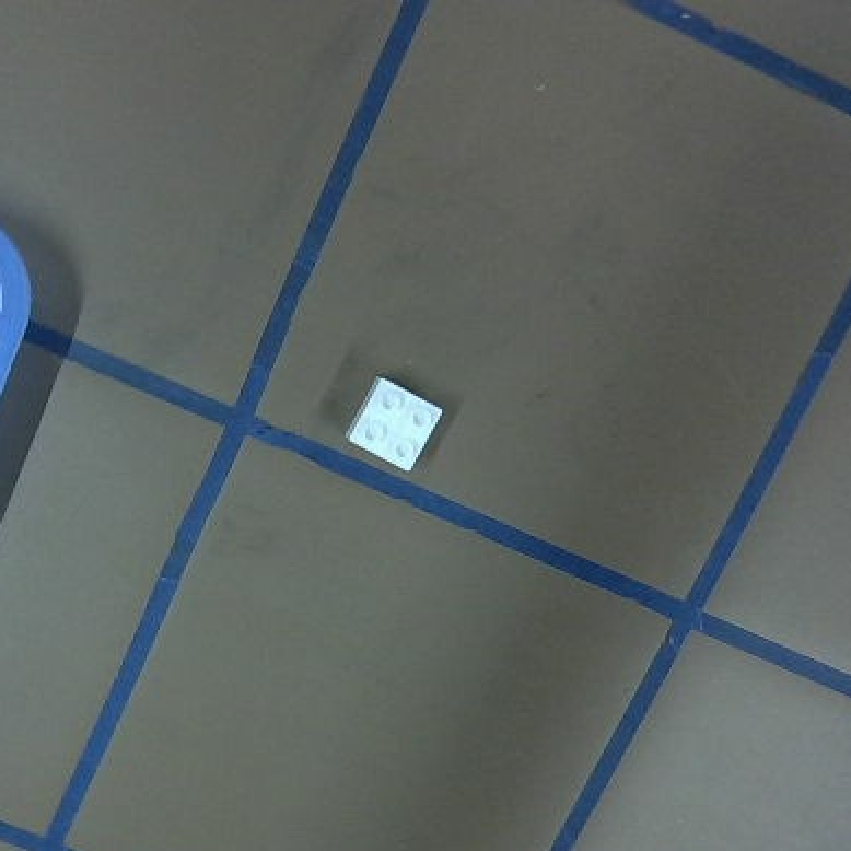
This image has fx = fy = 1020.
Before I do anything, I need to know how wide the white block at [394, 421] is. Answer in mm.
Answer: roughly 33 mm
